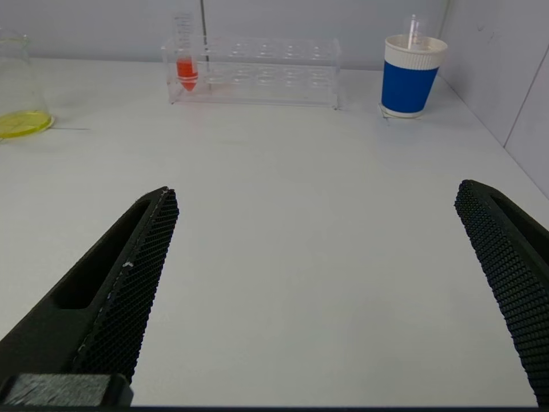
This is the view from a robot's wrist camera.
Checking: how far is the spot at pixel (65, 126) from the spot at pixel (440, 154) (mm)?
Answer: I'd say 456 mm.
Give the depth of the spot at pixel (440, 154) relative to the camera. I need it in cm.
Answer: The depth is 42.6 cm.
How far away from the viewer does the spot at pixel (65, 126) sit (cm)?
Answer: Maybe 47.0 cm.
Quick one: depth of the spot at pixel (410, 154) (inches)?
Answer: Close to 16.7 in.
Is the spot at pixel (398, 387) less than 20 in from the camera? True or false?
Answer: true
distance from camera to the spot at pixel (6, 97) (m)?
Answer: The spot at pixel (6, 97) sits about 0.420 m away.
